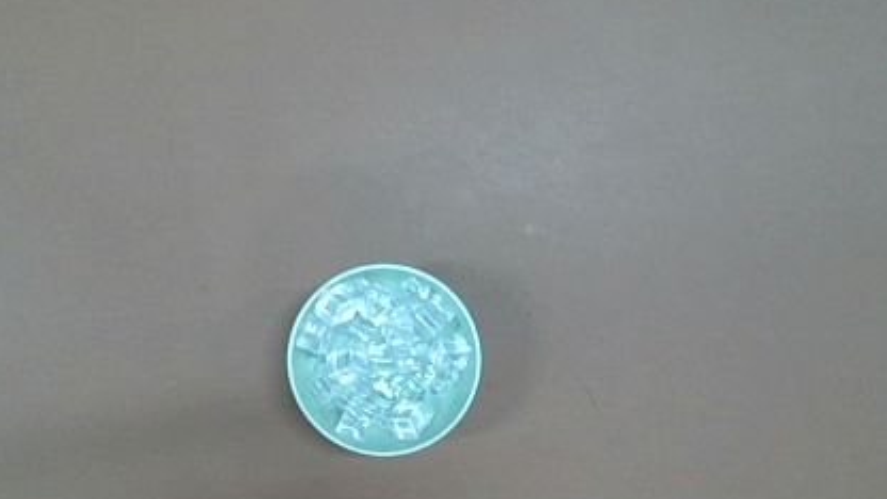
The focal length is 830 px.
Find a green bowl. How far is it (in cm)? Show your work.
Location: (448, 406)
Endpoints: (286, 360), (480, 360)
Apparent size = 480 - 286 = 194 px
Actual size ≈ 13.6 cm
Distance = focal length × actual size / apparent size = 830 × 13.6 / 194 = 58.2 cm
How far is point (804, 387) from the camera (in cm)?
62.4
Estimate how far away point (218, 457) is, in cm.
63.3
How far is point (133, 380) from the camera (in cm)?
62.8
